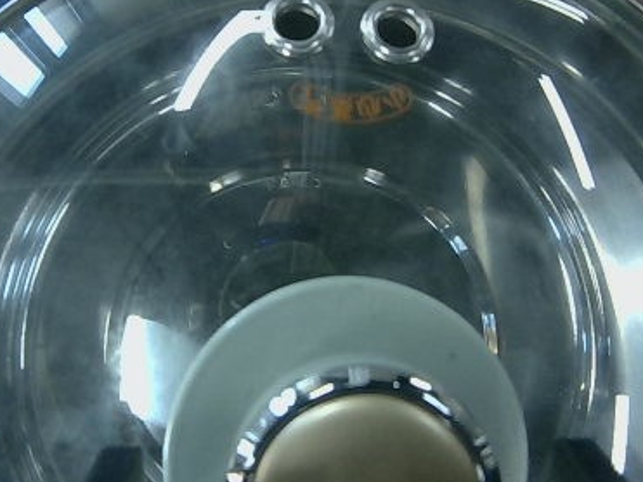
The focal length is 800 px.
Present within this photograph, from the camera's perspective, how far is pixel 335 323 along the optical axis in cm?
14.7

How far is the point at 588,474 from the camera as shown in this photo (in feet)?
0.460

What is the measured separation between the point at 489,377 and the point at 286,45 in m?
0.100

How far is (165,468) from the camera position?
16.0 centimetres

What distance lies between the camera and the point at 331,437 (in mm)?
135

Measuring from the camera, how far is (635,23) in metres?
0.189

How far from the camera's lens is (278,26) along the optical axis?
0.200 meters

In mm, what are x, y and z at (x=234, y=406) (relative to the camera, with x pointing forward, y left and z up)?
(148, 16, -30)

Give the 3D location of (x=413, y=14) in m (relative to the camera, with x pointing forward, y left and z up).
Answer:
(0.199, -0.023, 0.057)

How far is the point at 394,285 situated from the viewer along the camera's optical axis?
15.3 cm

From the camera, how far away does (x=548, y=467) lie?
204mm

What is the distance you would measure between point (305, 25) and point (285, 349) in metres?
0.091

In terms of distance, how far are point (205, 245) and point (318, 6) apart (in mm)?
66

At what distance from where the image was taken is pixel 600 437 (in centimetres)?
20.0

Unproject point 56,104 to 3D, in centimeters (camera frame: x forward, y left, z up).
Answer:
(19.0, 6.4, 3.3)

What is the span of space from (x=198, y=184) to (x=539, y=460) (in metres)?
0.111
